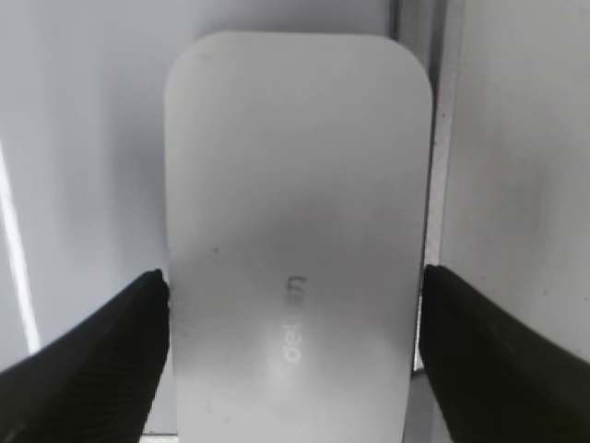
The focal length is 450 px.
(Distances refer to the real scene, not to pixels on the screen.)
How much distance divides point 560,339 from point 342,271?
0.099 m

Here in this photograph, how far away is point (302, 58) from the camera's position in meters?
0.104

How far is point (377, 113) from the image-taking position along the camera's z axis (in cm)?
10.4

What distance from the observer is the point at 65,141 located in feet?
0.443

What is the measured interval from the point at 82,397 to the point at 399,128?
82 millimetres

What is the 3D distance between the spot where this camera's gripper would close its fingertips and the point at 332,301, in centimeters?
1.4

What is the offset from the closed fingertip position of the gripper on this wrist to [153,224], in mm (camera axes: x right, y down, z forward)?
(-44, -19, 21)

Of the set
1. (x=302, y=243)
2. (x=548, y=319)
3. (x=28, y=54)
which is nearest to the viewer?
(x=302, y=243)

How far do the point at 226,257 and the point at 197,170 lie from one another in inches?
0.87

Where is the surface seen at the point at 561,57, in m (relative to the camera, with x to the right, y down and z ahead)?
(0.078, -0.043, 0.134)

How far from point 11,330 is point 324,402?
0.352 feet

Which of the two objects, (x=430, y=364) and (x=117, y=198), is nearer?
(x=430, y=364)

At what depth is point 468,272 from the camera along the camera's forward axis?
5.97 inches

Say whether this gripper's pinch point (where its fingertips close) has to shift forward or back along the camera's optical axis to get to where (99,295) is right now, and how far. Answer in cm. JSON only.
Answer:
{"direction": "forward", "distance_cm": 2.7}

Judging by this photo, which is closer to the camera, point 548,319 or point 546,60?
point 546,60

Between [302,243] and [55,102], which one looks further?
[55,102]

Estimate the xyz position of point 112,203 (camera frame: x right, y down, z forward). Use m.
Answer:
(-0.057, 0.000, 0.140)

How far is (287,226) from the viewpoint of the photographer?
0.108 meters

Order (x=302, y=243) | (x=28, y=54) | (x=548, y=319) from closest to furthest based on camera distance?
(x=302, y=243)
(x=28, y=54)
(x=548, y=319)

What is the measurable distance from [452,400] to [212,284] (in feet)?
0.200

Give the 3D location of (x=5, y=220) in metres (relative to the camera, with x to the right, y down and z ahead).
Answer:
(-0.090, 0.005, 0.141)

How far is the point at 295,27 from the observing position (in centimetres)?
12.7

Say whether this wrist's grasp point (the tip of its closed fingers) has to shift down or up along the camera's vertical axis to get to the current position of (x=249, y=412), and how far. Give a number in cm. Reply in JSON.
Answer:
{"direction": "down", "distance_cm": 2.9}

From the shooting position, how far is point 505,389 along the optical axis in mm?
79

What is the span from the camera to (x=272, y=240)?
10.8 cm

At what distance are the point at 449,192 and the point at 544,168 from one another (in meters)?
0.030

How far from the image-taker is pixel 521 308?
155 mm
